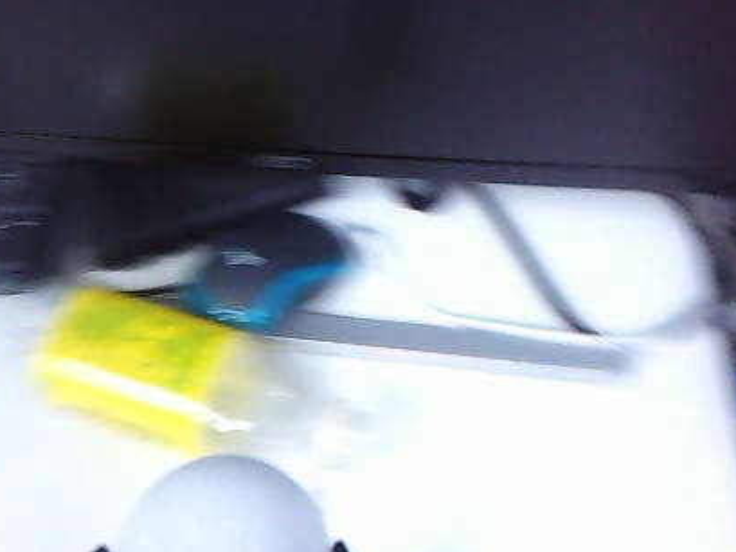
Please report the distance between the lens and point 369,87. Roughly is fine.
~34 centimeters
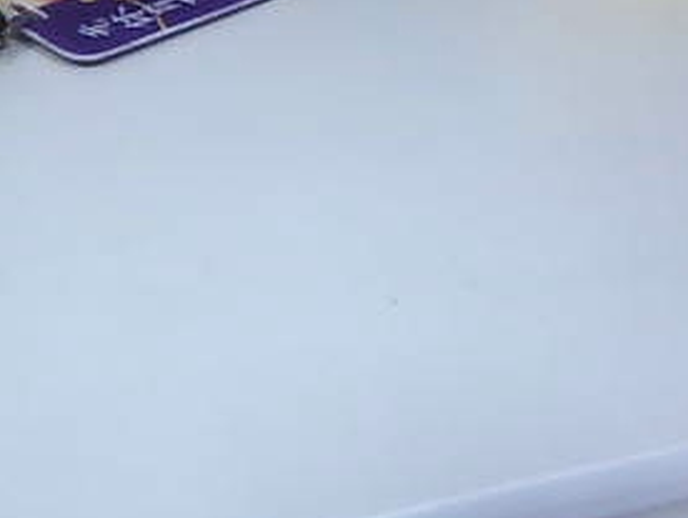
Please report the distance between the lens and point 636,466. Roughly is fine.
~24 centimeters
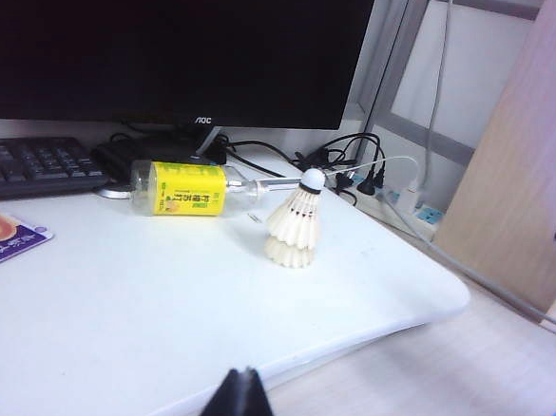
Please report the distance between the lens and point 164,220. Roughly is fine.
~52 centimeters
